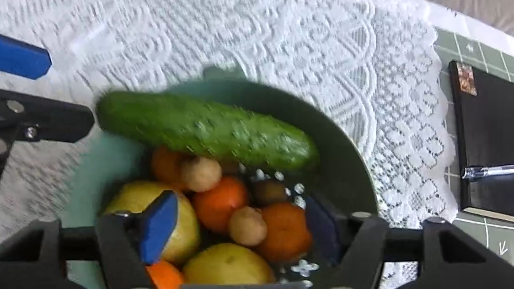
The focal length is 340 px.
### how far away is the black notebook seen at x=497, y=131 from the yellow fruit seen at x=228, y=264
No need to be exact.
Around 13 inches, point to point.

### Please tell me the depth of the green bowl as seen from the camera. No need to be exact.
Looks like 9 inches.

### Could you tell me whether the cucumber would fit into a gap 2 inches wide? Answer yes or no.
Yes.

